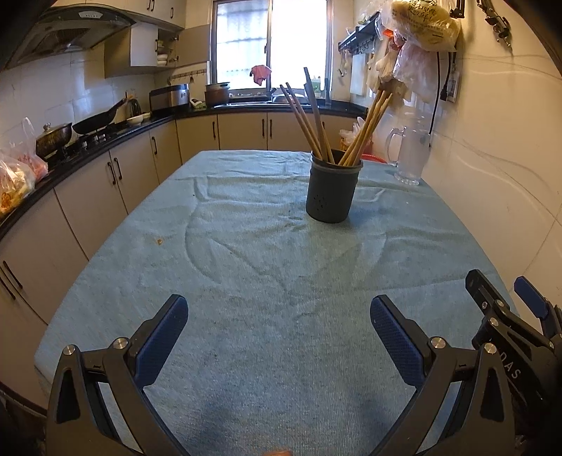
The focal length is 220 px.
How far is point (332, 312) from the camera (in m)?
0.21
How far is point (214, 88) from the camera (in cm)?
148.6
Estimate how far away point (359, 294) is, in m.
0.23
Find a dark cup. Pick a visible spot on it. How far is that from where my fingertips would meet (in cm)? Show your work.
Where the fingertips would meet: at (279, 289), depth ≈ 13.1 cm
Dark cup: at (332, 184), depth ≈ 29.6 cm
Forward = object depth - fingertip depth = 29.6 - 13.1 = 16.5 cm
Right of the fingertips ≈ 7.6 cm
Down from the fingertips ≈ -10.5 cm
Total distance = sqrt(forward^2 + right^2 + down^2) = sqrt(16.5^2 + 7.6^2 + (-10.5)^2) = 21.0 cm
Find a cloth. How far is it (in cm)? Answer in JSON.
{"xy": [278, 360], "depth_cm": 16.9}
